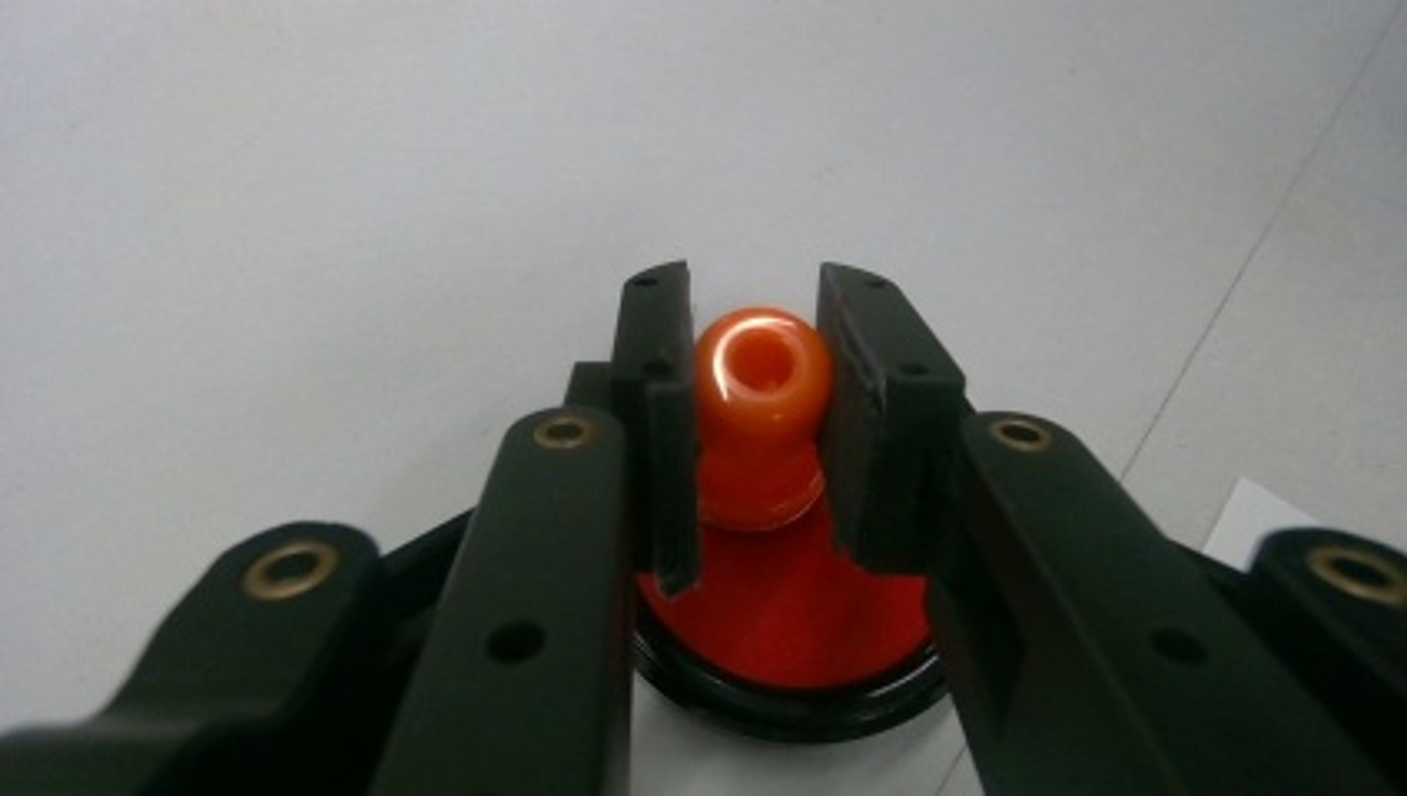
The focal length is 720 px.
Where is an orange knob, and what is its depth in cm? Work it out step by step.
Pixel: (764, 359)
Endpoints: (764, 310), (764, 529)
Apparent size = 529 - 310 = 219 px
Physical size ≈ 3.1 cm
Distance from the camera = focal length · physical size / apparent size = 720 · 3.1 / 219 = 10.2 cm
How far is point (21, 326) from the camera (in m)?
0.139
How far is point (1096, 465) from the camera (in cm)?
6.6
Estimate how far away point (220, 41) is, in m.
0.184
